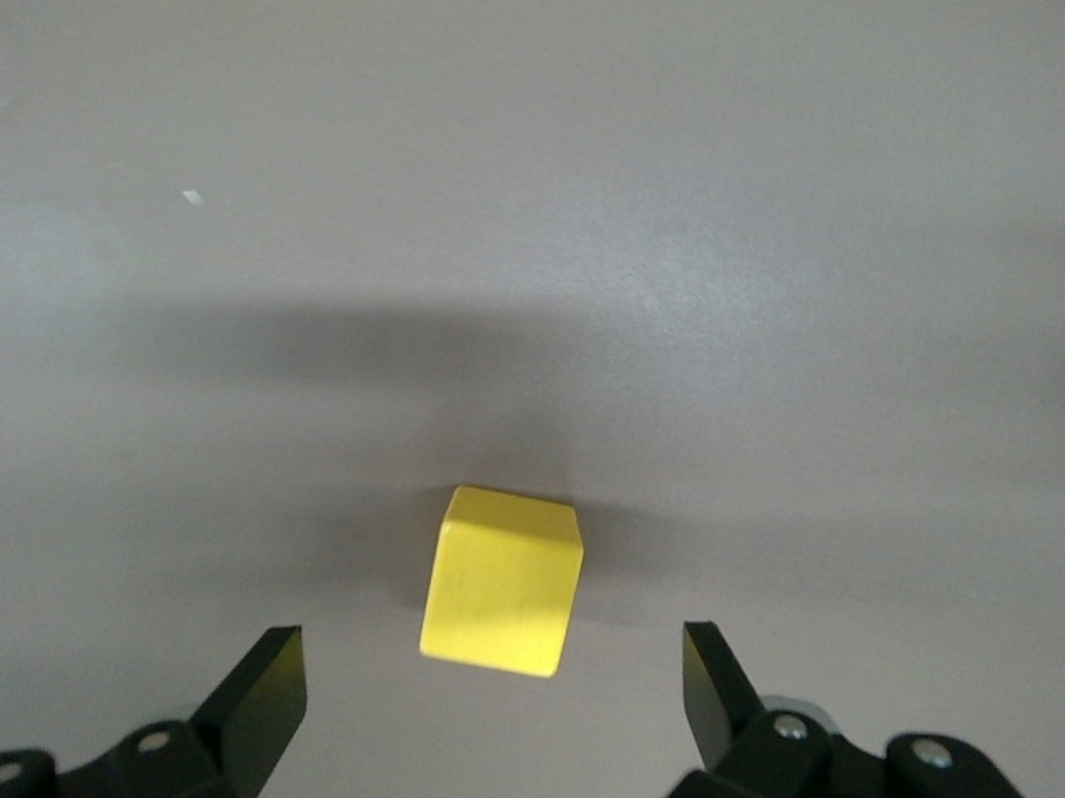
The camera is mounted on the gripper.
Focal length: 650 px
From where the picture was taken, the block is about 222 mm away.
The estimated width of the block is 50 mm.
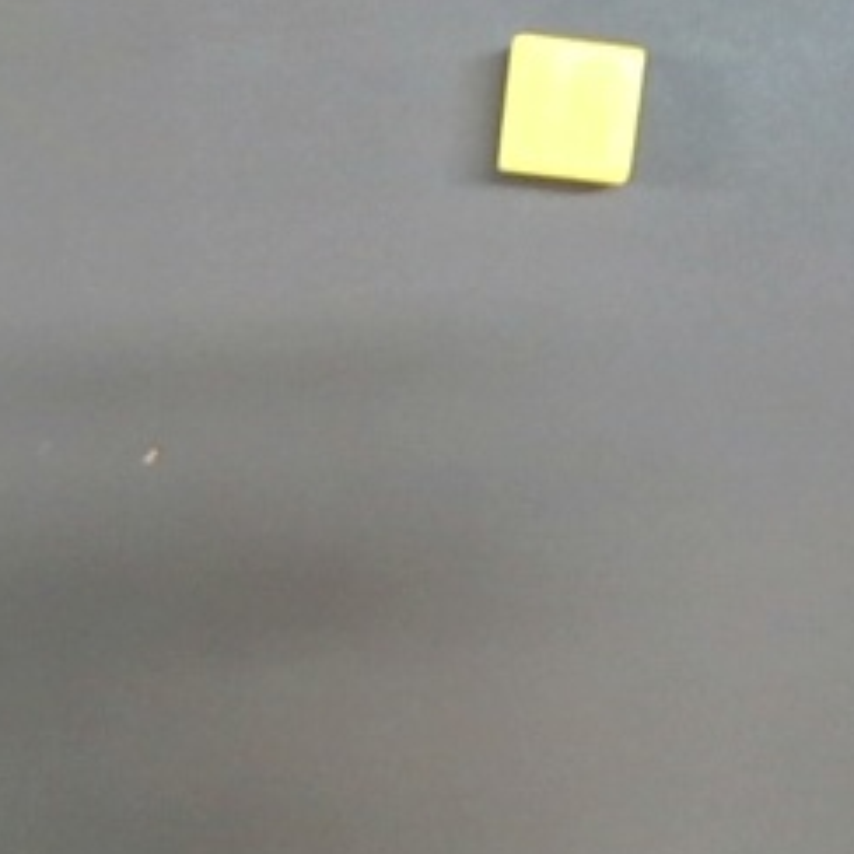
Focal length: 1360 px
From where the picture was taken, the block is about 519 mm away.
